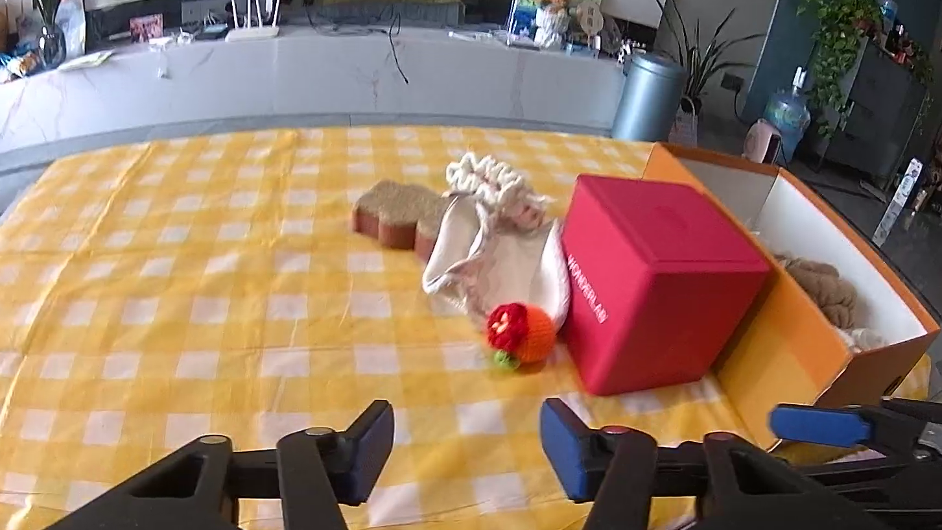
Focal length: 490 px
Which object has the smaller footprint in reality, the red box at (664, 273) or the crocheted orange toy at (520, 331)?
crocheted orange toy
Answer right or left: where is the yellow checked cloth at (166, 293) relative to the crocheted orange toy at (520, 331) in the photo?
left
Given that the yellow checked cloth at (166, 293) won't move, must the red box at (664, 273) go left or right to reach it?
left
